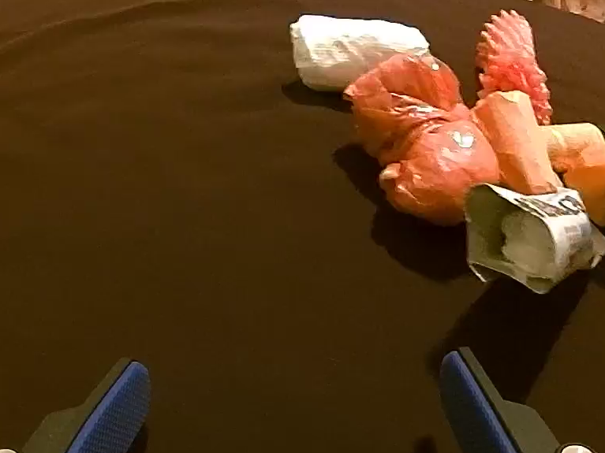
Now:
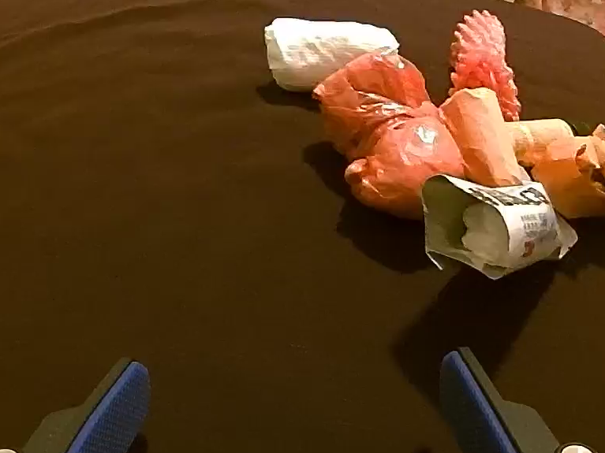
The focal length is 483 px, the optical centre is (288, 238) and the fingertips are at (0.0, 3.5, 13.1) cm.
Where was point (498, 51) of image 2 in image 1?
[529, 53]
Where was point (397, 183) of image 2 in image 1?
[435, 190]
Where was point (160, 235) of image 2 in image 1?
[186, 240]
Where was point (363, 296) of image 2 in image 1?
[397, 306]
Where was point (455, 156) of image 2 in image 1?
[492, 162]
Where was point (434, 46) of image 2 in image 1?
[459, 45]
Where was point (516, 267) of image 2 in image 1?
[559, 280]
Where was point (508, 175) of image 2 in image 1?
[543, 181]
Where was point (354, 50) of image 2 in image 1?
[384, 50]
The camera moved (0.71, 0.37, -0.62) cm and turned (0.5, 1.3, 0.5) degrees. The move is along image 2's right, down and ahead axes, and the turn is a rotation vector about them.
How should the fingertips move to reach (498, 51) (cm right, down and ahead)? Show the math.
In image 1: (529, 53)
Lens distortion: too large to triangulate
Depth ~ 21.1 cm
Right of the camera ~ 10.5 cm
Down from the camera ~ -9.3 cm
Offset = (right, down, depth) - fingertips = (10.5, -9.3, 21.1) - (0.0, 3.5, 13.1) = (10.5, -12.8, 8.0) cm
Between the fingers? no
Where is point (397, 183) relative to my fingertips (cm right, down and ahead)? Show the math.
In image 1: (435, 190)
Lens distortion: small
Corrected for the turn = (435, 190) rotated by (-0.5, -1.3, -0.5) degrees = (423, 193)
Shift in x = 423 - 397 = 26 px
Pixels from centre = 423 - 288 = 135 px
Depth = (focal length * move right - pixels from centre * move ahead) / shift = (483 * 0.71 - 135 * (-0.62)) / 26 = (342.93 - (-83.7)) / 26 = 426.63 / 26 = 16.4 cm
Right of the camera = (x - centre x) * depth / focal length = (397 - 288) * 16.4 / 483 = 3.7 cm
Down from the camera = (y - centre y) * depth / focal length = (183 - 238) * 16.4 / 483 = -1.9 cm
Offset = (right, down, depth) - fingertips = (3.7, -1.9, 16.4) - (0.0, 3.5, 13.1) = (3.7, -5.4, 3.3) cm
Between the fingers? no
